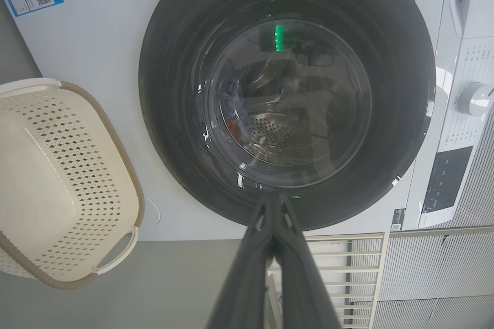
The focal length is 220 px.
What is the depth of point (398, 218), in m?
0.471
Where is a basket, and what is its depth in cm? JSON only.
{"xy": [65, 198], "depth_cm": 41.6}
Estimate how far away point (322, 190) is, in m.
0.432
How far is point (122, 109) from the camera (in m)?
0.392
